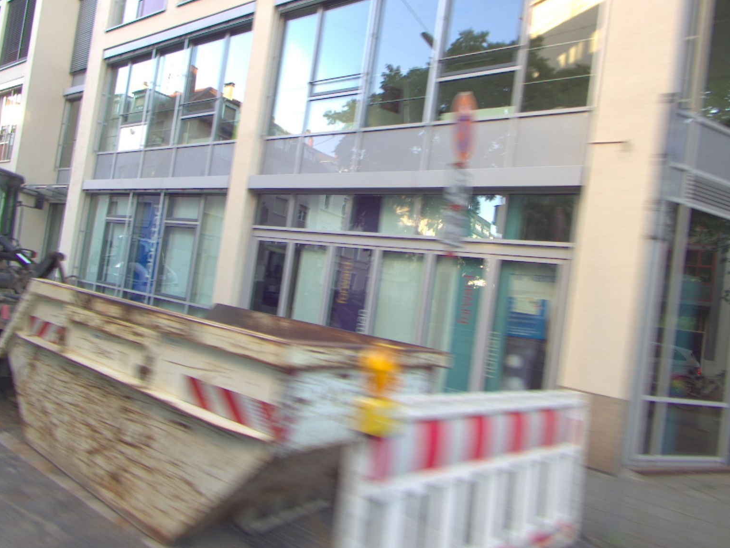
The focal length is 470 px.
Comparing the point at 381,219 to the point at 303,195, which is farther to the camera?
the point at 303,195

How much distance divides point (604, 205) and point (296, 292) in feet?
20.8

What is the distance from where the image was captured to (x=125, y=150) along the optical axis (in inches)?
457

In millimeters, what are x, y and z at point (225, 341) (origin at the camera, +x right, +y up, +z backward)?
(-1506, -692, -5015)

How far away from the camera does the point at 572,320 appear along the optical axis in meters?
5.56

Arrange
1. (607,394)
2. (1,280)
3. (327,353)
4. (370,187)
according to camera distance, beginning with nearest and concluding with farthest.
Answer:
(327,353) → (607,394) → (1,280) → (370,187)

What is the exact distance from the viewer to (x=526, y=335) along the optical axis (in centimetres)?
628

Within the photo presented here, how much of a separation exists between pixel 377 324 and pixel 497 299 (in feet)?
6.34

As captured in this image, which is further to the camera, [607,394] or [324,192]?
[324,192]

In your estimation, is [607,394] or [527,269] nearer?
[607,394]

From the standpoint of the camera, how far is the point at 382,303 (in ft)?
24.2

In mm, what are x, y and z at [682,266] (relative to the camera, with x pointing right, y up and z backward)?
(3743, 82, -5675)

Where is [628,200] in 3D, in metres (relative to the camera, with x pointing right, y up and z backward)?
(2.95, 0.79, -5.40)

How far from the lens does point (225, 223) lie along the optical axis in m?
8.95

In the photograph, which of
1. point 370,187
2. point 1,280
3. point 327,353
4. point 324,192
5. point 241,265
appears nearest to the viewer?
point 327,353

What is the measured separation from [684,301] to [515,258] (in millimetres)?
2098

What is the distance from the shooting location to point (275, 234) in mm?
8548

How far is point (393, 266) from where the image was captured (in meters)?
7.35

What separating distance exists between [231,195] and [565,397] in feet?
21.7

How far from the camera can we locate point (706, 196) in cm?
587

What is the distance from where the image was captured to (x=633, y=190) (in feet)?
17.7

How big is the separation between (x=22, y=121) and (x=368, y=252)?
44.7 feet

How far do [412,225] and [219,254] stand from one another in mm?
4379
